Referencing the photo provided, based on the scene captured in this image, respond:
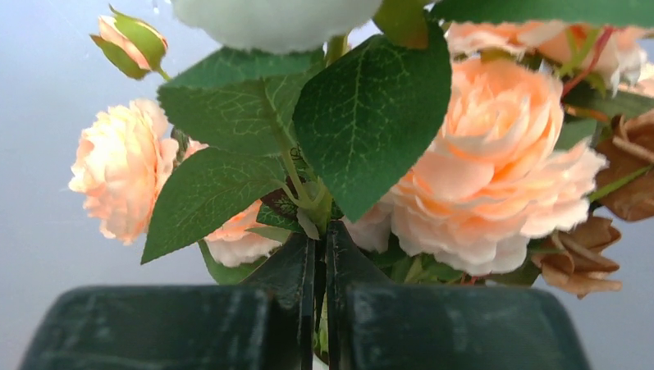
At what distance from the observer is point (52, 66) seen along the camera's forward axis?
33.7cm

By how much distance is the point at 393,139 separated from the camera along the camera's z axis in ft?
0.268

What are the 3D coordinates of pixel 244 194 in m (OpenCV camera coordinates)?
(-0.026, 0.003, 0.113)

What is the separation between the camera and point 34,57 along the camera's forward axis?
33.1cm

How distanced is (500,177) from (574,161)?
0.083 ft

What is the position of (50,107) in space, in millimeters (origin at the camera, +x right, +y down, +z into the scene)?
(-274, -76, 350)

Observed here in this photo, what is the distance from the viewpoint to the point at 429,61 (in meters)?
0.080

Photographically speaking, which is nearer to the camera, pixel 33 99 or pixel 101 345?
pixel 101 345

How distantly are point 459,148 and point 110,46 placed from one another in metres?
0.160

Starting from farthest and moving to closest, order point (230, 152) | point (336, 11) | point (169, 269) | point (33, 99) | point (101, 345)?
point (169, 269) → point (33, 99) → point (230, 152) → point (336, 11) → point (101, 345)

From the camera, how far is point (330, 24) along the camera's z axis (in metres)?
0.065

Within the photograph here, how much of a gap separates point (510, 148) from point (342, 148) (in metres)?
0.059

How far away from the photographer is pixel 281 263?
0.096 meters

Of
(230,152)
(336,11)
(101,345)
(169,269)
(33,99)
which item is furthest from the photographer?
(169,269)

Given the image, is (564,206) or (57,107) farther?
(57,107)

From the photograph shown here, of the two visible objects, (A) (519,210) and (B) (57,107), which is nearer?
(A) (519,210)

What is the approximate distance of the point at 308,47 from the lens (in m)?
0.067

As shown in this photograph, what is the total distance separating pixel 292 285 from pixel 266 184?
4.3 centimetres

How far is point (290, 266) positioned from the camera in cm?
9.4

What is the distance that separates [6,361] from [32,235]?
0.631 feet

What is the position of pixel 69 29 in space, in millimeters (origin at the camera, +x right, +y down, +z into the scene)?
(-239, -144, 328)

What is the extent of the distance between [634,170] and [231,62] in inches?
5.61

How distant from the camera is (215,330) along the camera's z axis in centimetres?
3.2
